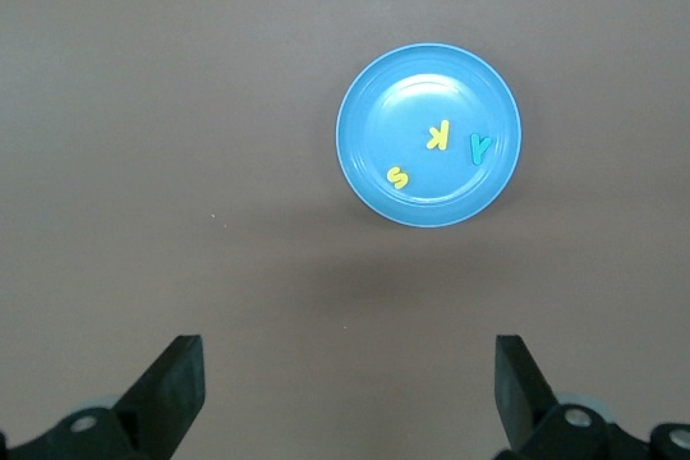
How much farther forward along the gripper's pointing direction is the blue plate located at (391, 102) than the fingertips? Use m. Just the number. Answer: 0.387
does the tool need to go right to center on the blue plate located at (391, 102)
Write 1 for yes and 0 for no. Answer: 1
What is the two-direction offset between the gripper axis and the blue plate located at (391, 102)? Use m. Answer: right: 0.020, then up: 0.090
